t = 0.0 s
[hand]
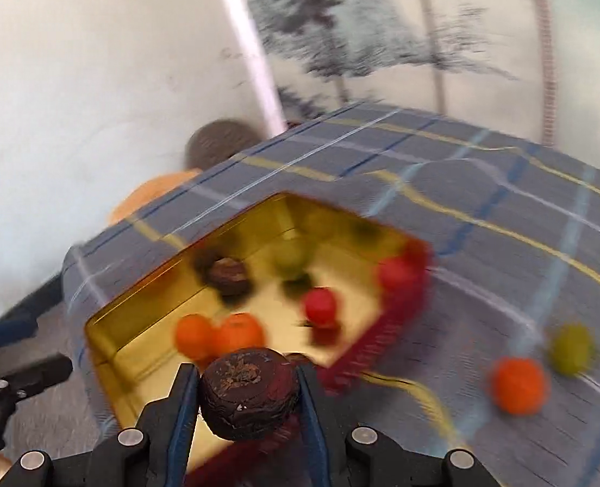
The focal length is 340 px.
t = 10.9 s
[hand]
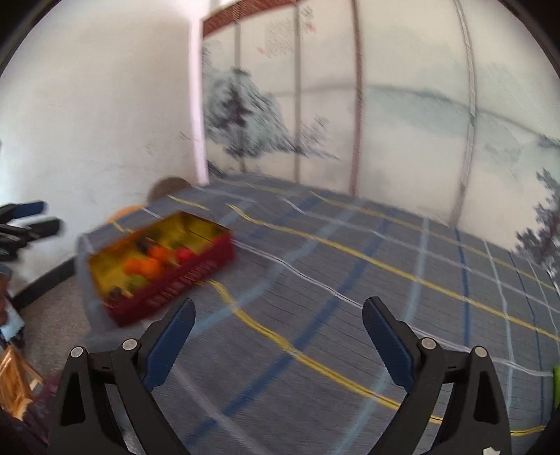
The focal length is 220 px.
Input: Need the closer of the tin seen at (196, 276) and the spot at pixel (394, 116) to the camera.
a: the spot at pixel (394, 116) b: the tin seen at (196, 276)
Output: b: the tin seen at (196, 276)
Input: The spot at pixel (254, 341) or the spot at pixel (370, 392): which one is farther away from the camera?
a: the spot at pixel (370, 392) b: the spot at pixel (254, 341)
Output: b: the spot at pixel (254, 341)
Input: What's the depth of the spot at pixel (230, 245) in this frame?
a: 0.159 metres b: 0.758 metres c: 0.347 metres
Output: c: 0.347 metres
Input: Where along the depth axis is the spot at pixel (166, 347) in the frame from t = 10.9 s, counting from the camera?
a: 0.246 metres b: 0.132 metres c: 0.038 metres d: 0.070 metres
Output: d: 0.070 metres
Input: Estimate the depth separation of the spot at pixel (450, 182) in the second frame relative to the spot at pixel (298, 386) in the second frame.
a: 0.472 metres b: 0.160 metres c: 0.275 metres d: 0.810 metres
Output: a: 0.472 metres
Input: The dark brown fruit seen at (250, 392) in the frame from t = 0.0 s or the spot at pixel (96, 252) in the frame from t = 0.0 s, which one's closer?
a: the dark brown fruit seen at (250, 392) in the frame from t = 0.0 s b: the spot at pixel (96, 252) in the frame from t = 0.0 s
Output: a: the dark brown fruit seen at (250, 392) in the frame from t = 0.0 s
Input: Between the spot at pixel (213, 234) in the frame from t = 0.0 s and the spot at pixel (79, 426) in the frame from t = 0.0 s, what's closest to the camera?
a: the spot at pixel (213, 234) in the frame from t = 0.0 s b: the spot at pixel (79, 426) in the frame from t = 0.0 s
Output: a: the spot at pixel (213, 234) in the frame from t = 0.0 s
